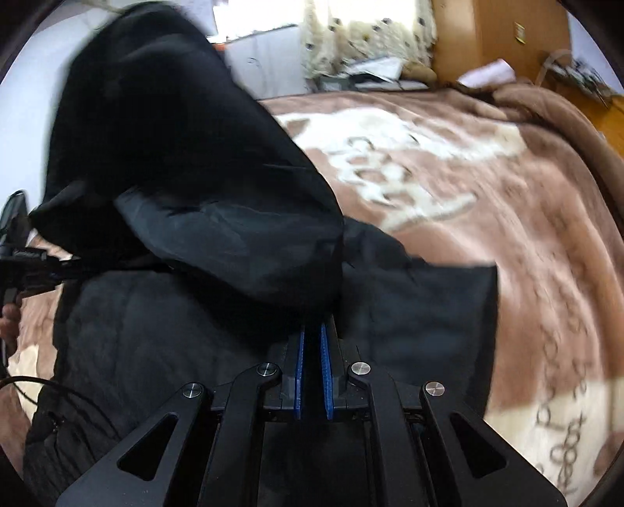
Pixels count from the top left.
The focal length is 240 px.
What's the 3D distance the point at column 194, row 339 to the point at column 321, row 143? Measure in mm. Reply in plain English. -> The vector from the point at column 194, row 339 to the point at column 321, row 143 has a length of 451 mm.
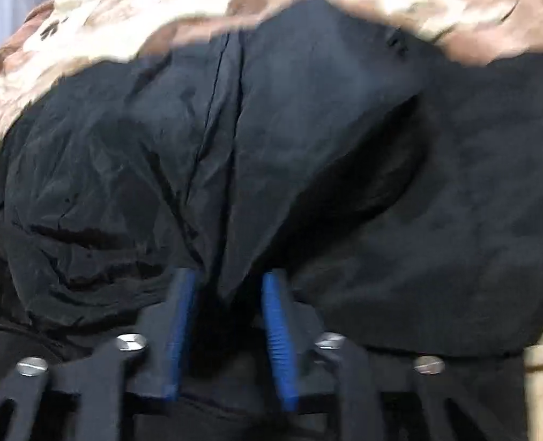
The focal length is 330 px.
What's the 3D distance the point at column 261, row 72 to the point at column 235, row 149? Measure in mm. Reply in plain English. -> The vector from the point at column 261, row 72 to the point at column 235, row 149 has a length of 51 mm.
